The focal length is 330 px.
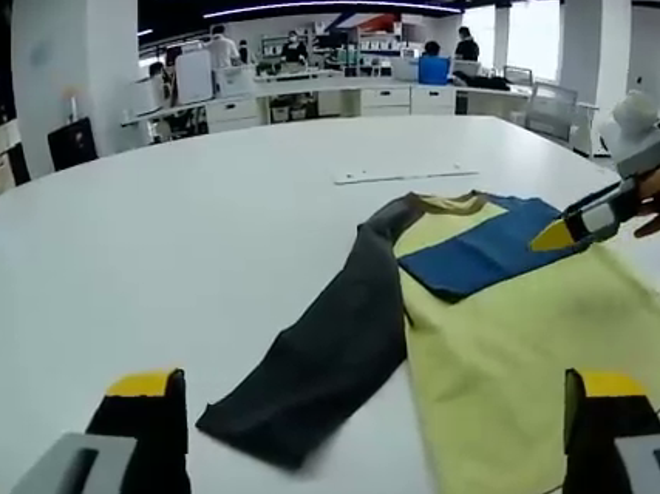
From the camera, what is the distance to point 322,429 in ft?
0.70

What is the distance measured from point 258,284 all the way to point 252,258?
5.6 centimetres

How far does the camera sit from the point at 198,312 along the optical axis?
32.9 centimetres

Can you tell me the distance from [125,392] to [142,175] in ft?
2.84

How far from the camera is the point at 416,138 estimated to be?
84.6 cm

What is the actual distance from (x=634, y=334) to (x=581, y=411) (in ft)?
0.98

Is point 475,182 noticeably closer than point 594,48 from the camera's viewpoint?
Yes

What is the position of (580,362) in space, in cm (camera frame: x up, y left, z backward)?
(-10.8, -22.2, -21.9)

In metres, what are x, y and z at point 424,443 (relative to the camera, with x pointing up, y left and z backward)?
(-0.140, -0.062, -0.194)

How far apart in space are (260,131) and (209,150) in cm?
20.9

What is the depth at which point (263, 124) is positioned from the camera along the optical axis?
2371mm

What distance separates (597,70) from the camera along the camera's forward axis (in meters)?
2.58

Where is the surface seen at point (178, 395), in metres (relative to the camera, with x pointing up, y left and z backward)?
(-0.047, 0.050, -0.089)

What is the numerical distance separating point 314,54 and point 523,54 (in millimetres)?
3753

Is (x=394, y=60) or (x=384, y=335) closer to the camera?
(x=384, y=335)

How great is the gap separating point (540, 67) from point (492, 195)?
5.64 metres

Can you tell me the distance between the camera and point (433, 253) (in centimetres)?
37.5

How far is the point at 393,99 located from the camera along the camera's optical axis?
2228mm

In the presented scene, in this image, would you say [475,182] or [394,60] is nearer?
[475,182]

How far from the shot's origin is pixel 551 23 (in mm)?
3540

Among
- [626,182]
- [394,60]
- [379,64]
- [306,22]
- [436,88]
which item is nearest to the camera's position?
[626,182]

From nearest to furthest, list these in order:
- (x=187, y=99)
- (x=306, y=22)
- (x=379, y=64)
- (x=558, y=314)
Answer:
1. (x=558, y=314)
2. (x=187, y=99)
3. (x=379, y=64)
4. (x=306, y=22)

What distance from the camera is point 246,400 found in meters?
0.23
